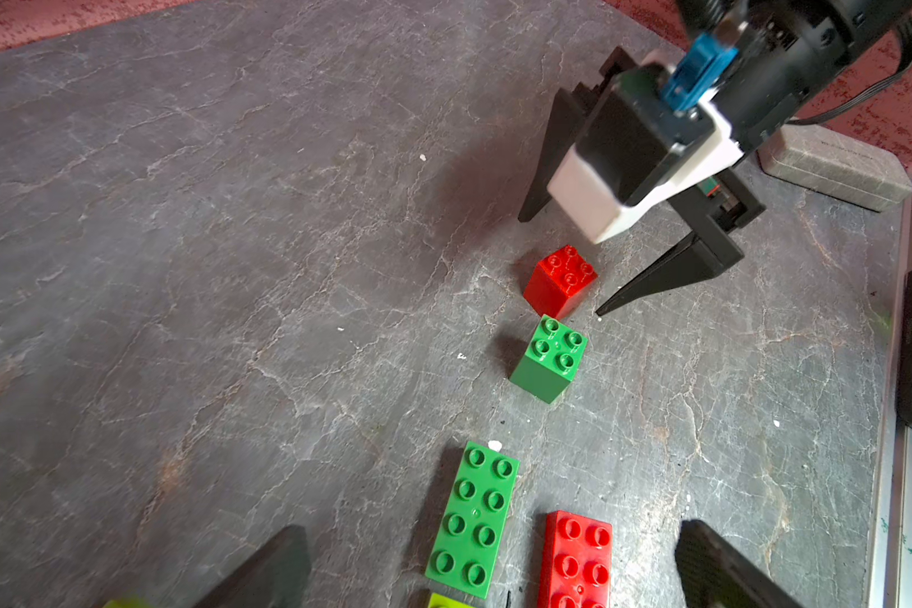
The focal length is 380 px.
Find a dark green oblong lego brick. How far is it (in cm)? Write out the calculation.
Pixel: (461, 560)
Edges: (445, 510), (503, 528)
Span in pixels = √((503 - 445)² + (528 - 510)²) = 61 px
True span ≈ 3.1 cm
Depth = focal length · true span / span in pixels = 380 · 3.1 / 61 = 19.3 cm
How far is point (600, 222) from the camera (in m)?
0.146
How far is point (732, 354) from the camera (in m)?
0.304
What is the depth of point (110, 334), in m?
0.215
